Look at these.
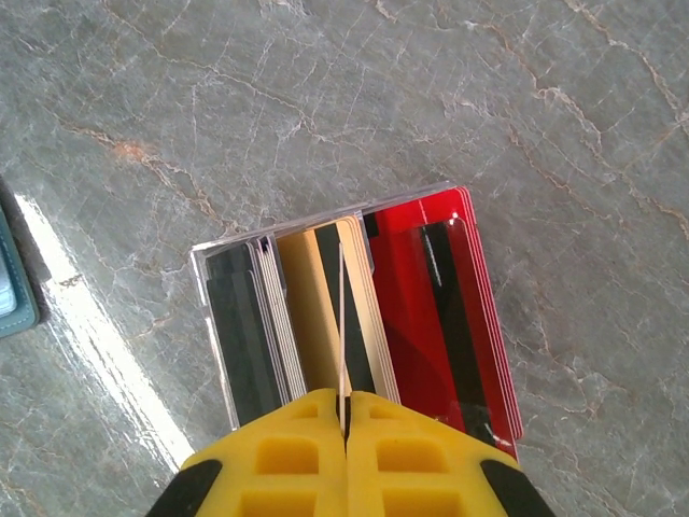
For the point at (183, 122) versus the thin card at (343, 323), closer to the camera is the thin card at (343, 323).
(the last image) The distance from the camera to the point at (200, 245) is 0.20 meters.
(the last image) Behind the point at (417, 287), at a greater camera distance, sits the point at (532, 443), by 0.06 meters.
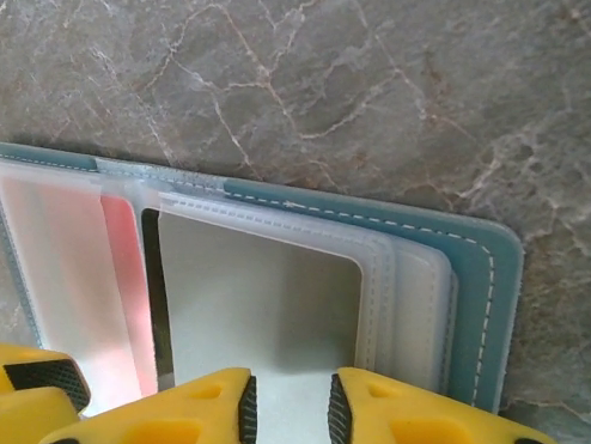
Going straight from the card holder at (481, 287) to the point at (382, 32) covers 0.04 meters.
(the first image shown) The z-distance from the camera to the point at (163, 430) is 0.21 meters.
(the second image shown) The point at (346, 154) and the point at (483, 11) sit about 0.03 meters from each other.
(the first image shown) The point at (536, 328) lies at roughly 0.20 meters from the camera.
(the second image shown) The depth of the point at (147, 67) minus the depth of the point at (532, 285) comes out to 0.03 meters.
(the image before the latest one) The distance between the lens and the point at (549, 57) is 0.20 meters.
